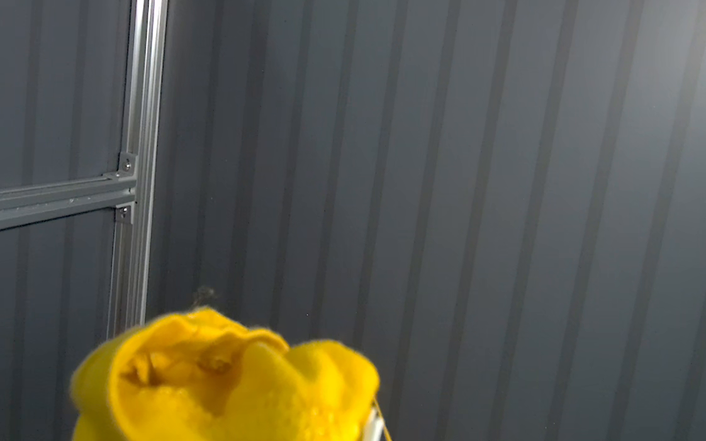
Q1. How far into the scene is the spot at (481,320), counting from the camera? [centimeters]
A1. Around 49.8 cm.

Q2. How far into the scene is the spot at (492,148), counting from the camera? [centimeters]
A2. Around 45.6 cm.

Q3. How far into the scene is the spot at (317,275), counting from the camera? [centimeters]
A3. Around 54.6 cm.

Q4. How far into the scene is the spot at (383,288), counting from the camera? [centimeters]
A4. Around 52.4 cm.

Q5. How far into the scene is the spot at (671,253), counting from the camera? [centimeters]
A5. Around 43.1 cm.

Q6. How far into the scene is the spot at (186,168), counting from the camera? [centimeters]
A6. Around 57.4 cm.

